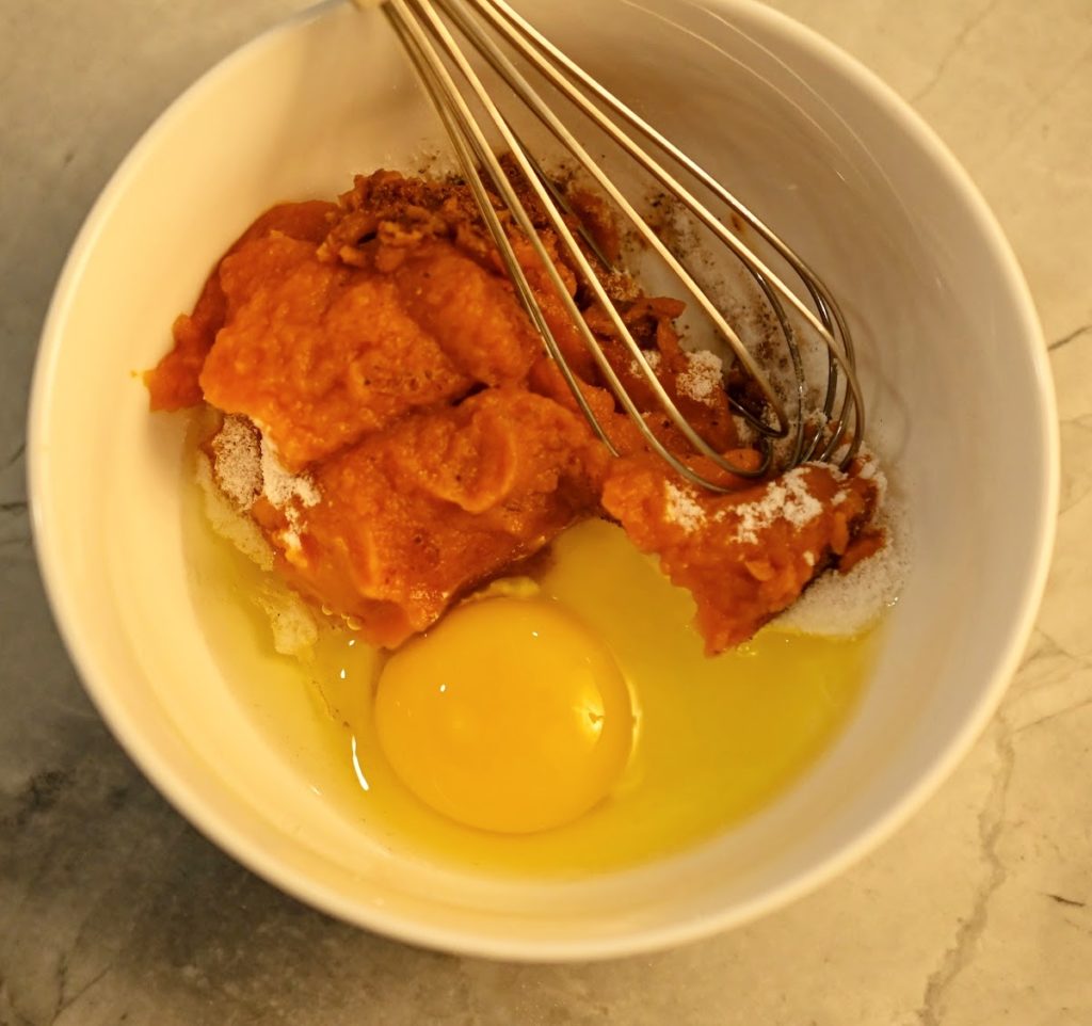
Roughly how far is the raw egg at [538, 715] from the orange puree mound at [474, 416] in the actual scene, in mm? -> 48
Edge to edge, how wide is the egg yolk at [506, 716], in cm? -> 4.1
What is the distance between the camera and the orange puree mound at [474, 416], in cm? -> 25.2
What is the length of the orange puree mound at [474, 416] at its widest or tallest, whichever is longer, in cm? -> 11.3
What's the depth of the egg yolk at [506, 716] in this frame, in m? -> 0.260
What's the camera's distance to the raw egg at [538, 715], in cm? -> 26.0
